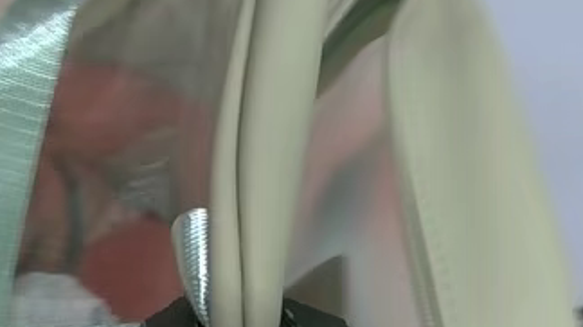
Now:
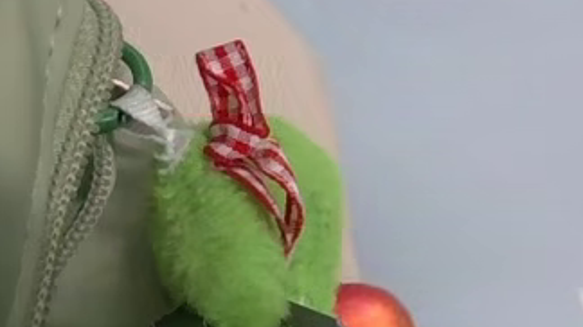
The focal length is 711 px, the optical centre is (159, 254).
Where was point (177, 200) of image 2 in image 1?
out of view
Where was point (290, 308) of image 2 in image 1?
on the gripper
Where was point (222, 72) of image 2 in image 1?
out of view
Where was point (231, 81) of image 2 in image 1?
out of view
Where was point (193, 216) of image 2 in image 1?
out of view
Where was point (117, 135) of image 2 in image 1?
out of view
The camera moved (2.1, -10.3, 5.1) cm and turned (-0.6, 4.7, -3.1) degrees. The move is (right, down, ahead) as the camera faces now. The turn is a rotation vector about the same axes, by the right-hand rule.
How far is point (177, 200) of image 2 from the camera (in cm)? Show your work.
Same point in image 1: out of view, so can't triangulate
Depth ≈ 9.8 cm
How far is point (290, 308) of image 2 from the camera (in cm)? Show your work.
Same point in image 1: it moves with the camera, so can't triangulate
Depth ≈ 8.8 cm
